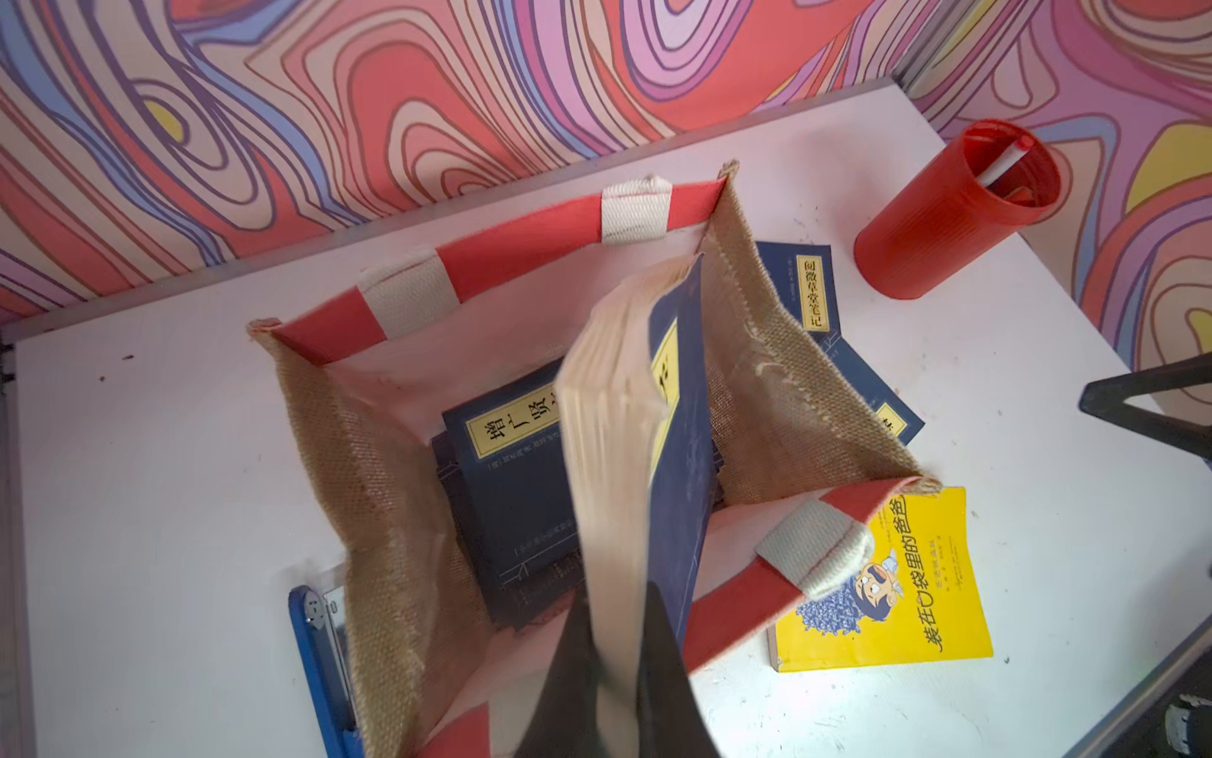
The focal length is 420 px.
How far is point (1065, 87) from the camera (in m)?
0.54
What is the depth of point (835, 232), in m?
0.55
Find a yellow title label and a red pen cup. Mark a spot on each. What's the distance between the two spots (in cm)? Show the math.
Yellow title label: at (814, 301), depth: about 50.2 cm
Red pen cup: at (949, 216), depth: about 42.4 cm
Offset across the image: about 11.8 cm
Depth offset = 50.2 - 42.4 = 7.8 cm
Straight-line distance = sqrt(offset across the image^2 + depth offset^2) = sqrt(11.8^2 + 7.8^2) = 14.1 cm
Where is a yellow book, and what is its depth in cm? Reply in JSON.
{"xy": [903, 614], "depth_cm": 38.9}
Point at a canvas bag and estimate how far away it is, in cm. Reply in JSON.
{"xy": [456, 319], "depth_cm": 23.2}
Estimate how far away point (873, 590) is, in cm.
39.1
